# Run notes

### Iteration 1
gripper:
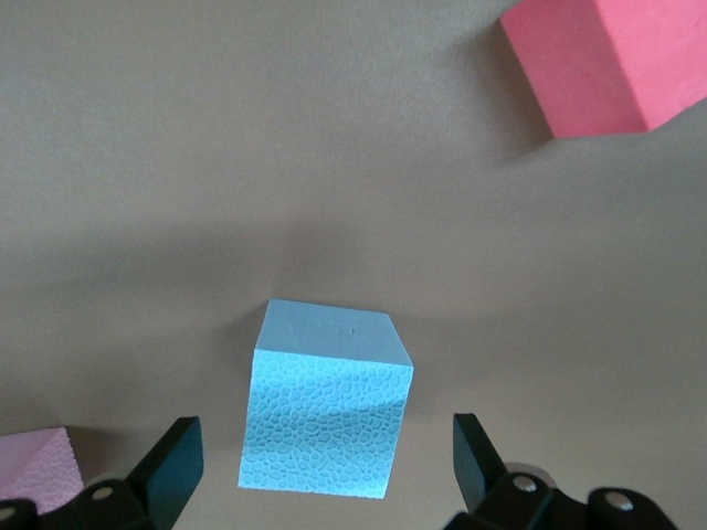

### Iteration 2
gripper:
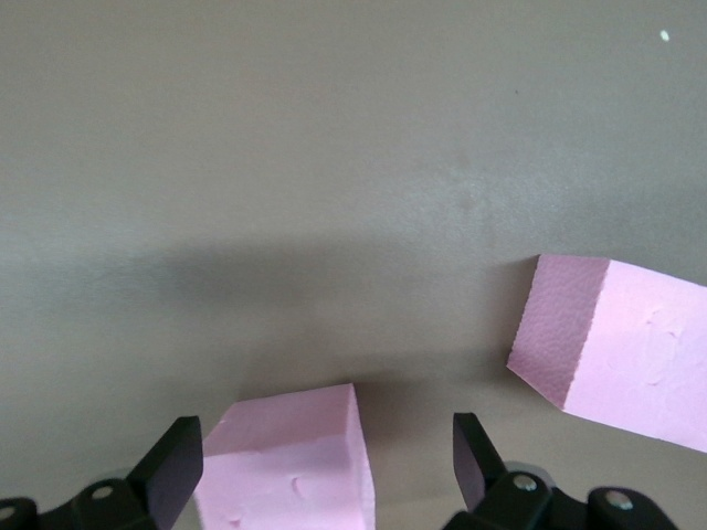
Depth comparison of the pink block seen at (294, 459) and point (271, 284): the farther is point (271, 284).
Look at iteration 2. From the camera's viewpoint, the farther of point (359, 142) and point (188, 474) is point (359, 142).
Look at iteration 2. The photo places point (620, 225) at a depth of 8.4 in.
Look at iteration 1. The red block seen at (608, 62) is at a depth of 5.7 in.
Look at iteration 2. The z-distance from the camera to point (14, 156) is 8.4 in.
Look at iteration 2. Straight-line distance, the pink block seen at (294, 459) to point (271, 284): 3.4 in.
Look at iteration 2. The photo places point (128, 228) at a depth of 8.4 in.
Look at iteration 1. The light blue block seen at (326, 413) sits 6.3 in from the camera.
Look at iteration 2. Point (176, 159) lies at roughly 8.4 in from the camera.
